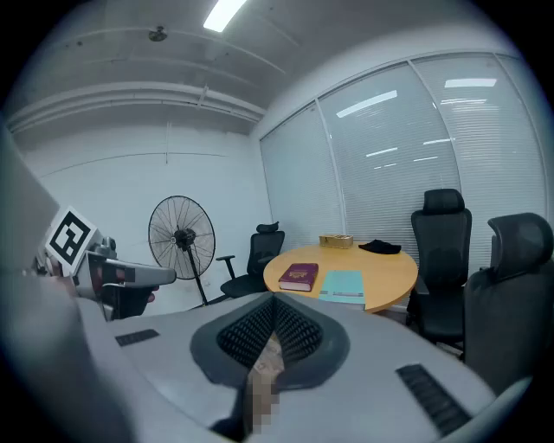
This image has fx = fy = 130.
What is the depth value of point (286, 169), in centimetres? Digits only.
159

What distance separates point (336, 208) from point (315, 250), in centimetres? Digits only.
50

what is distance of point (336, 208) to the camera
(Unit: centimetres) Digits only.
125

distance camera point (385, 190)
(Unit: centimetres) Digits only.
90

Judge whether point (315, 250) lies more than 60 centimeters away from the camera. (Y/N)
Y

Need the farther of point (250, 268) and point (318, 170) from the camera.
point (250, 268)

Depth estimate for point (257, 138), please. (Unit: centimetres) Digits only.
181

